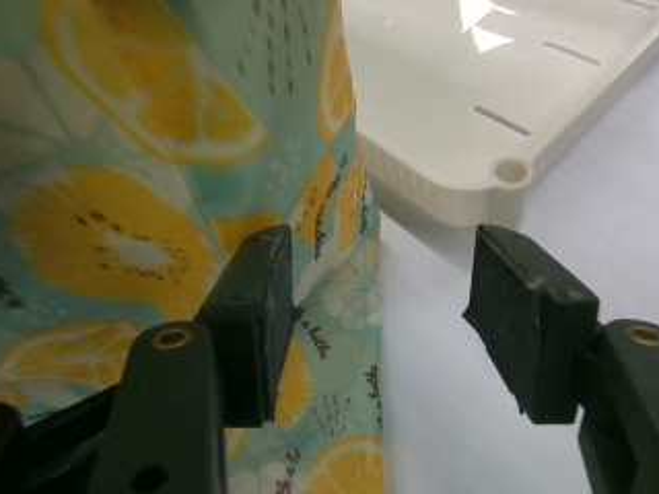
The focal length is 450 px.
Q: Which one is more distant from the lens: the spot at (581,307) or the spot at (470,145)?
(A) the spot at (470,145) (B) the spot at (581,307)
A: A
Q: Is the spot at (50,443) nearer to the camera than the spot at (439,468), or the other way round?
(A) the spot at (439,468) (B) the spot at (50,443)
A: B
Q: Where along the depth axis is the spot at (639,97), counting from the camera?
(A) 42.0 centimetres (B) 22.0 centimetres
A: B
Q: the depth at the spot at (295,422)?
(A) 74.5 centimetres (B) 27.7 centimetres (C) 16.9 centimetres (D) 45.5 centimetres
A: C
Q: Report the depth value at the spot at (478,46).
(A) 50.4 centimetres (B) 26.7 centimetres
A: B
